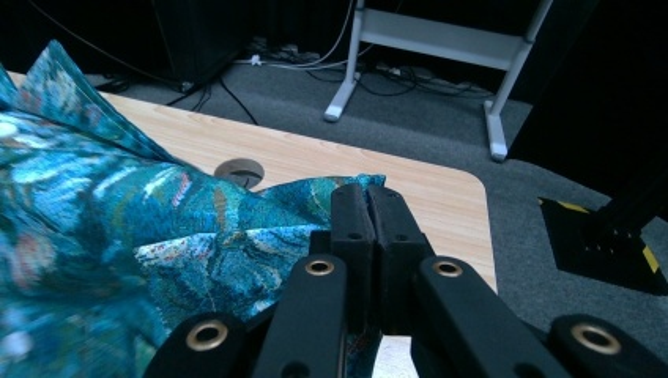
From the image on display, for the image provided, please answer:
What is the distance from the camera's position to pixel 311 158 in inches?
14.70

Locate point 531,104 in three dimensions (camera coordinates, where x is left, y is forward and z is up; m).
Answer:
(-1.039, 1.770, 0.446)

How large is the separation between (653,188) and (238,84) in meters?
1.60

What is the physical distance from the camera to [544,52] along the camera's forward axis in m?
1.55

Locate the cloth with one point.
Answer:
[158,229]

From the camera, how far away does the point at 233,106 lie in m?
1.52

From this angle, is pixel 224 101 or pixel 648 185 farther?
pixel 224 101

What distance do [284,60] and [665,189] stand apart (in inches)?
66.27

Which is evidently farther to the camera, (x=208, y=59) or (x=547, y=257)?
(x=208, y=59)

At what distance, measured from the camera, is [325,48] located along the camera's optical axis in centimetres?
187.1

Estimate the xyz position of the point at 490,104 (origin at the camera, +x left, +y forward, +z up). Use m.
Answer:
(-0.776, 1.667, 0.419)

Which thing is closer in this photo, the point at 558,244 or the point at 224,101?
the point at 558,244

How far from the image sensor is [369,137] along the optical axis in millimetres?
1441

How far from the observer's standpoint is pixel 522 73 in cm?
163.9

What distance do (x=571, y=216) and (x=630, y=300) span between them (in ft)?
1.01

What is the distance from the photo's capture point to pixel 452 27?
147.7 centimetres

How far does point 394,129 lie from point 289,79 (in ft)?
2.06

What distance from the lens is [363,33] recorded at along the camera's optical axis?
157.1 centimetres
